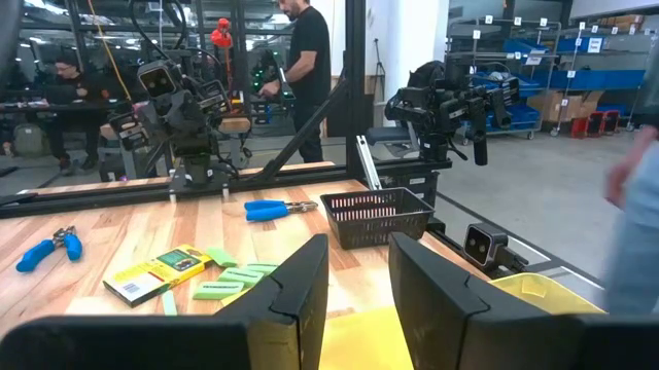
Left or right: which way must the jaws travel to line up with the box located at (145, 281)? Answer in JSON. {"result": "left"}
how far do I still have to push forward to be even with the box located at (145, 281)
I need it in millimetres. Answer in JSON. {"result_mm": 249}
